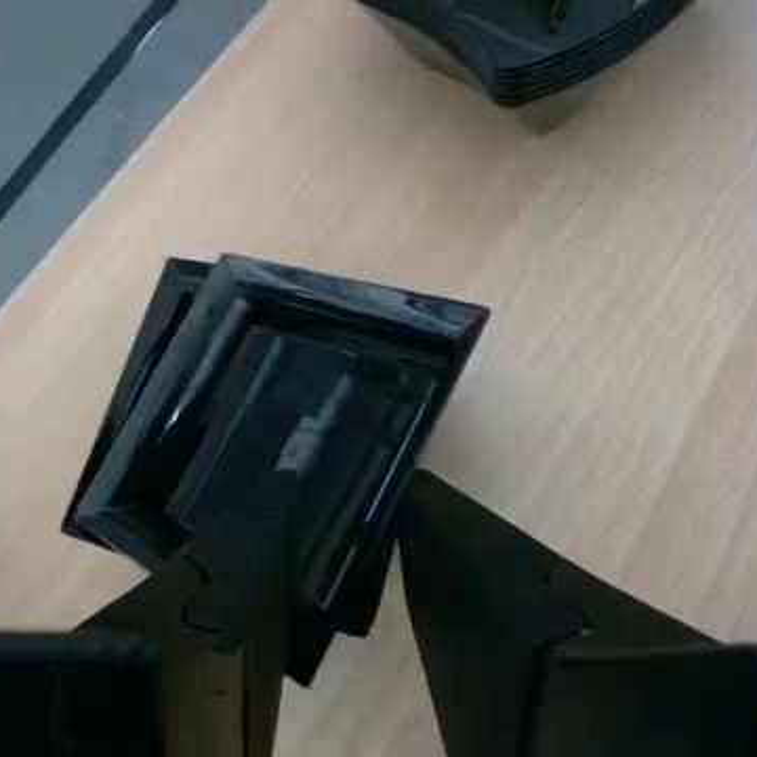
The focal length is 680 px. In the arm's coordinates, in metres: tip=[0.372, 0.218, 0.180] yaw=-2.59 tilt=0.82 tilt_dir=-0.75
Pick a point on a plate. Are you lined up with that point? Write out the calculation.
Plate: at (280, 421)
Spot straight below the gripper: (349, 503)
Offset right in the picture ≈ -0.009 m
Offset up in the picture ≈ 0.012 m
Picture right, in the arm's axes = (cos(yaw), sin(yaw)) = (cos(-2.59), sin(-2.59)) = (-0.852, -0.524)
Picture up, in the arm's axes = (-sin(yaw), cos(yaw)) = (0.524, -0.852)
Move = offset right × picture right + offset up × picture up = -0.009 × (-0.852, -0.524) + 0.012 × (0.524, -0.852) = (0.014, -0.006) m
Target = tip + move = (0.372, 0.218) + (0.014, -0.006) = (0.386, 0.212) m
Length of the move = √(0.014² + (-0.006)²) = 0.015 m
Lined up (within 0.02 m)? 0.015 < 0.02, so yes
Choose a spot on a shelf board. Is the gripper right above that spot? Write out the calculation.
Shelf board: at (701, 274)
Spot straight below the gripper: (349, 503)
Offset right in the picture ≈ 0.070 m
Offset up in the picture ≈ 0.049 m
Picture right, in the arm's axes = (cos(yaw), sin(yaw)) = (cos(-2.59), sin(-2.59)) = (-0.852, -0.524)
Picture up, in the arm's axes = (-sin(yaw), cos(yaw)) = (0.524, -0.852)
Move = offset right × picture right + offset up × picture up = 0.070 × (-0.852, -0.524) + 0.049 × (0.524, -0.852) = (-0.034, -0.078) m
Target = tip + move = (0.372, 0.218) + (-0.034, -0.078) = (0.338, 0.140) m
Length of the move = √((-0.034)² + (-0.078)²) = 0.085 m
Lined up (within 0.02 m)? 0.085 ≥ 0.02, so no
